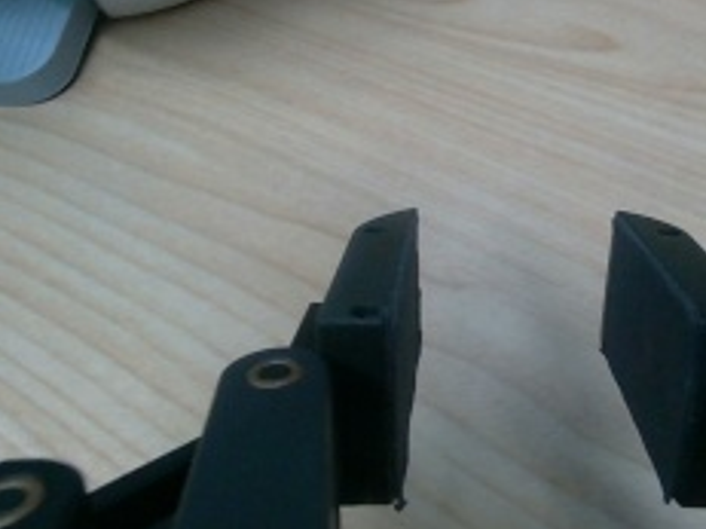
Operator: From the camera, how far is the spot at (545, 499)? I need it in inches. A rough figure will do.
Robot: Around 5 inches
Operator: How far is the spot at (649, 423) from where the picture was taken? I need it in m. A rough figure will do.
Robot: Around 0.08 metres
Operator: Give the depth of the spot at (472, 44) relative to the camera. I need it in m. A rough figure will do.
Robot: Around 0.19 metres
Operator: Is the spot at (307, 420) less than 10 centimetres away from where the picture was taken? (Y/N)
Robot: Y
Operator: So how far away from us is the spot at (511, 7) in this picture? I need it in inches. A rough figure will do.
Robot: Around 8 inches
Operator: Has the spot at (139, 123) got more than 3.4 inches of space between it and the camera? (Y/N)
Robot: Y
